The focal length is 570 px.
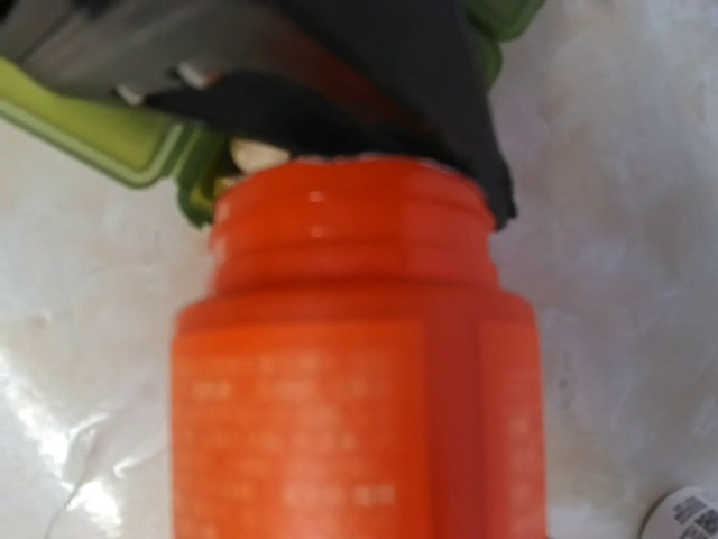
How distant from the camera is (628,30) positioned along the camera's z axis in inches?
5.38

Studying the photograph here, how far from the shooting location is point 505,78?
0.427ft

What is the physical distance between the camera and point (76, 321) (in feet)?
0.381

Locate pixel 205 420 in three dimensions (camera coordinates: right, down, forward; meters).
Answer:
(-0.016, 0.017, 0.062)

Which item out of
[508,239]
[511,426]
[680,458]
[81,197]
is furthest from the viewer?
[680,458]

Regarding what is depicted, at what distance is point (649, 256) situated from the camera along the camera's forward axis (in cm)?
15.3

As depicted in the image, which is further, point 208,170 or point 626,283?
point 626,283

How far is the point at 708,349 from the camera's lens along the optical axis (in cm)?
16.8

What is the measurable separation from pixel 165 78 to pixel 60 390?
0.088 m

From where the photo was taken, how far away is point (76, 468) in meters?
0.122

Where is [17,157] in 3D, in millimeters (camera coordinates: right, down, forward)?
(-69, -23, 106)

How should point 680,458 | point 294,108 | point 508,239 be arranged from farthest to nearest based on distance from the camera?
point 680,458 > point 508,239 > point 294,108

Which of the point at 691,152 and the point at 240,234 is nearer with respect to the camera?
the point at 240,234

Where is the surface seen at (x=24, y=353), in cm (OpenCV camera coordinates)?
(-7.2, 1.8, 11.4)

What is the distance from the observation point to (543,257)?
14.3cm

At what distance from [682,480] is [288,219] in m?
0.186

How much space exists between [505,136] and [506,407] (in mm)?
88

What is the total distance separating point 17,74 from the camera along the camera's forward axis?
0.085m

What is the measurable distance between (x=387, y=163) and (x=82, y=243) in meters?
0.077

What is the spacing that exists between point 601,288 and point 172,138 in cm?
11.7

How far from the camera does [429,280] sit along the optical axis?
0.202 ft

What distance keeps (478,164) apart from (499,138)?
65mm
